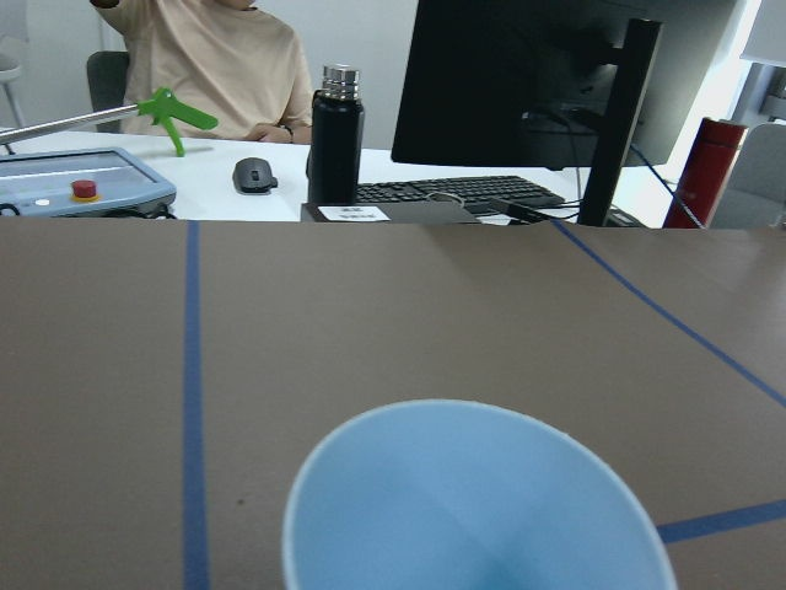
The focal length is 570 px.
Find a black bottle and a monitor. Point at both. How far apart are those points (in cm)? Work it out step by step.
Black bottle: pixel (337, 132), depth: about 72.8 cm
Monitor: pixel (517, 82), depth: about 70.5 cm
Offset across the image: about 23.3 cm
Depth offset = 72.8 - 70.5 = 2.3 cm
Distance = sqrt(offset across the image^2 + depth offset^2) = sqrt(23.3^2 + 2.3^2) = 23.4 cm
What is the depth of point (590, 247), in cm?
62.9
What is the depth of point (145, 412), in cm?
30.9
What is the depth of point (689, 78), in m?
0.846
